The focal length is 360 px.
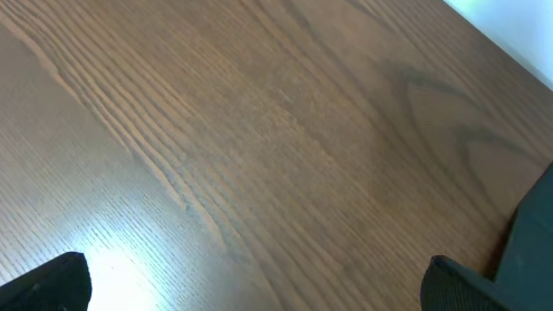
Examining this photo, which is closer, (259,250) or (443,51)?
(259,250)

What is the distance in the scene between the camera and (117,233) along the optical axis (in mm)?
357

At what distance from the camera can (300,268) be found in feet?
1.181

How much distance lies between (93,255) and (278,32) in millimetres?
300

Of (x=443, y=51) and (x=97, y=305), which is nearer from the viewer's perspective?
(x=97, y=305)

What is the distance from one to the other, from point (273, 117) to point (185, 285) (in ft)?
0.622

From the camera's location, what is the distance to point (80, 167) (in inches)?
14.28

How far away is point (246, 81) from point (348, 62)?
109mm

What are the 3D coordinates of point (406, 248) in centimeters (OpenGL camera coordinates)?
(12.7, -9.1, -36.6)

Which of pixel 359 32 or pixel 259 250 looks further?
pixel 359 32

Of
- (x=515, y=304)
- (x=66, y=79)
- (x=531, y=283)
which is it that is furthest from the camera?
(x=66, y=79)

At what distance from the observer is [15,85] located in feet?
1.214

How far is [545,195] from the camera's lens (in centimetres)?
37.8

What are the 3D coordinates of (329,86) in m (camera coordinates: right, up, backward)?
(0.055, 0.073, -0.383)

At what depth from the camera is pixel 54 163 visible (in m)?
0.362

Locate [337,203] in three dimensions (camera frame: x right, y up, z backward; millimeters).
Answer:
(60, -48, -369)

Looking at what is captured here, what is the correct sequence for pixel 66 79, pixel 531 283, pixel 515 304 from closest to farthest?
1. pixel 515 304
2. pixel 531 283
3. pixel 66 79

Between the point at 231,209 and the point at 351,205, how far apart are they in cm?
12.0

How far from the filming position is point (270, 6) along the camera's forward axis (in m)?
0.392

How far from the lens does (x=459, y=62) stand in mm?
392

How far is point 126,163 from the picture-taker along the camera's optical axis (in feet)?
1.198

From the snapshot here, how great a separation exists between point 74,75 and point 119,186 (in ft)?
0.434

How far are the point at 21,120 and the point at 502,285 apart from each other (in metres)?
0.490
